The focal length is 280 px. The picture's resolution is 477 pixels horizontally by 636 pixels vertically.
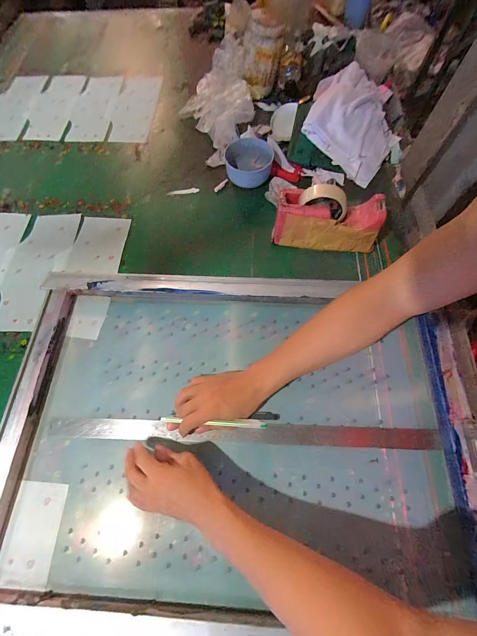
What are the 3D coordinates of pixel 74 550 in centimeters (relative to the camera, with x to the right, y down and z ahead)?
(-23.4, 33.2, 40.5)

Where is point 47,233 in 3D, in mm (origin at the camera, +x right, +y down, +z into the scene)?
(-426, -188, 632)

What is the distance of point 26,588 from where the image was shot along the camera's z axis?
0.39 meters

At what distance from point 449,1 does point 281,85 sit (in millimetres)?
2048

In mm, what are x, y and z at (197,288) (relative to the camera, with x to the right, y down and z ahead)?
(-77, -56, 540)

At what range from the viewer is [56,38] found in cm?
88.6

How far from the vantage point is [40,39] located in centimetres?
90.7

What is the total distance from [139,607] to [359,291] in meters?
0.52

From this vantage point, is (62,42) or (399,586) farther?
(62,42)

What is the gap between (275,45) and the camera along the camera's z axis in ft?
2.25

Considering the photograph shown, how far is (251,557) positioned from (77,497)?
11.31 inches

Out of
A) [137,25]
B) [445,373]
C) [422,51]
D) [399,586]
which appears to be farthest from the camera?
[422,51]

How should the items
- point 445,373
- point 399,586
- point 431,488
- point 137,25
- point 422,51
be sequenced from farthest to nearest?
point 422,51 > point 137,25 > point 445,373 > point 431,488 > point 399,586

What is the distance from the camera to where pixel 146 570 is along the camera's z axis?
39.4 centimetres

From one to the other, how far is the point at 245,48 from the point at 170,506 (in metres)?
0.94

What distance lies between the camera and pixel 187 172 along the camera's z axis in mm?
683

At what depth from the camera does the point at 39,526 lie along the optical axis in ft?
1.37

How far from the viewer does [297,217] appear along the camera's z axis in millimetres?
521

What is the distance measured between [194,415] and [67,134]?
80.8cm

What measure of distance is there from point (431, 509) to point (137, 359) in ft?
1.69

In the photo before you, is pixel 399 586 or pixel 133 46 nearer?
pixel 399 586

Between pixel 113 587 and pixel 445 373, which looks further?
pixel 445 373

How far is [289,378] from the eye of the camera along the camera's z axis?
1.445 feet
